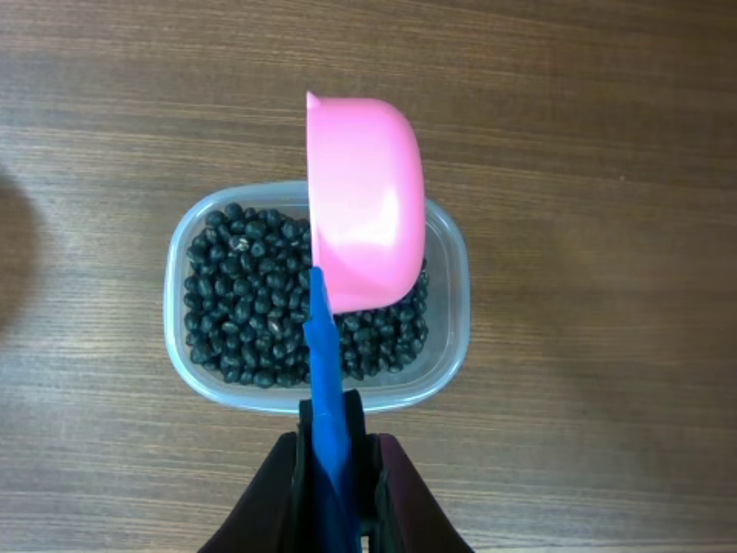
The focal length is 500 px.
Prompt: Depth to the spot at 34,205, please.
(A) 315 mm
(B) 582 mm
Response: (A)

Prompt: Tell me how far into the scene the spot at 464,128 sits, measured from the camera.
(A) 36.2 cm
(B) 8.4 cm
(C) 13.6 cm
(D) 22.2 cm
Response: (A)

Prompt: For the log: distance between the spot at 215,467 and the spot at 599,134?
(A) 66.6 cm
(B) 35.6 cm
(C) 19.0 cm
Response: (B)

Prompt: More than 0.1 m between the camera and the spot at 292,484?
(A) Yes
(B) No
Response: (B)

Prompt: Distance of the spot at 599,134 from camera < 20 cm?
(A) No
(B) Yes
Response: (A)

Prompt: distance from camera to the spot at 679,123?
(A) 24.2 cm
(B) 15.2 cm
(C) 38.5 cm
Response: (C)

